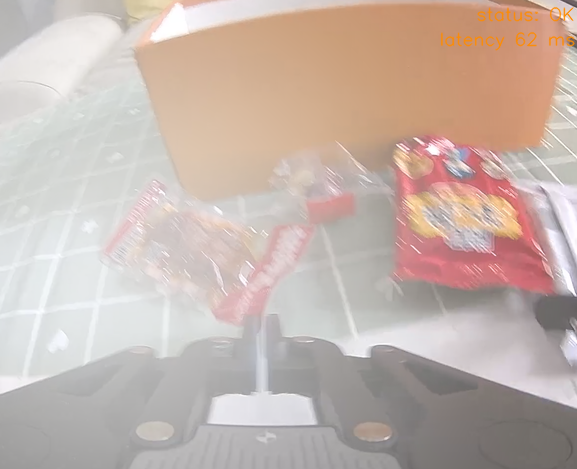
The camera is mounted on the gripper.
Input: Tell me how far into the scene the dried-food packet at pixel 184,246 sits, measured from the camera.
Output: 0.20 m
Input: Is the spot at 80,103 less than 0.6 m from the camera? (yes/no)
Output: Yes
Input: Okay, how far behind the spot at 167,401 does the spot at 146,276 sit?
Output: 0.14 m
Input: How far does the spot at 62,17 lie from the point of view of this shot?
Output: 0.90 m
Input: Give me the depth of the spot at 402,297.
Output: 0.18 m
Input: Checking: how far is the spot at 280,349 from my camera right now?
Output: 0.11 m
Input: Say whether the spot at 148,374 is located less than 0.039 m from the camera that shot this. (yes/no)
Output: No
